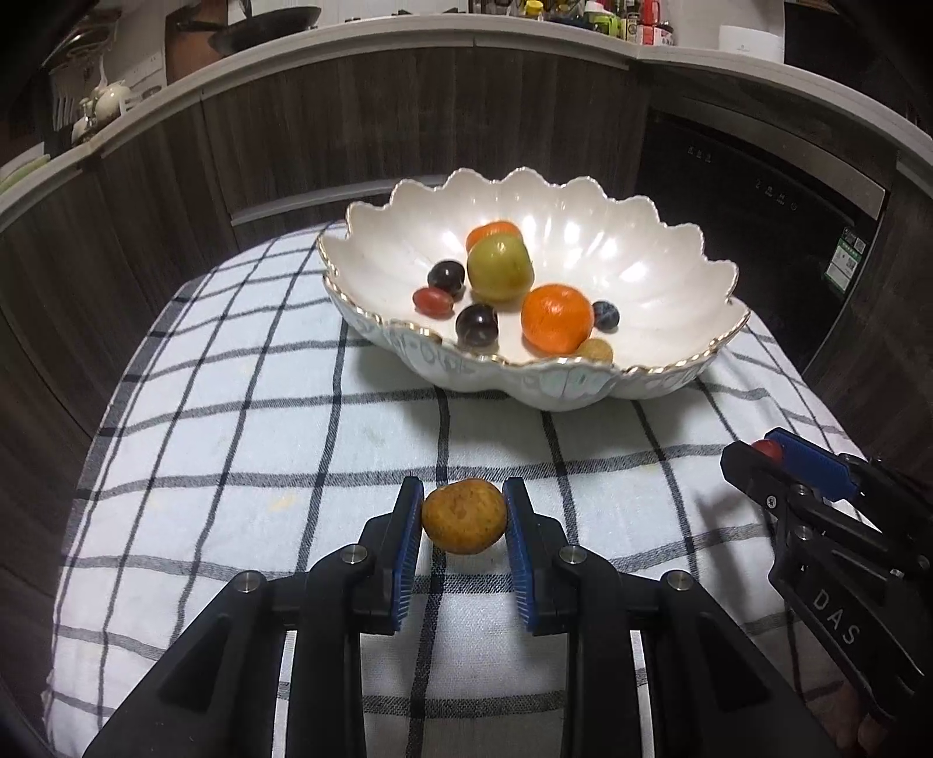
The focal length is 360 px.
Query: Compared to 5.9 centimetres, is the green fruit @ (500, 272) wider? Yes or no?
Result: no
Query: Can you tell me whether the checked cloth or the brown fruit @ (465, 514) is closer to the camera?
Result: the brown fruit
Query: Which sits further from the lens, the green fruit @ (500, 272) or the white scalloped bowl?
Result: the white scalloped bowl
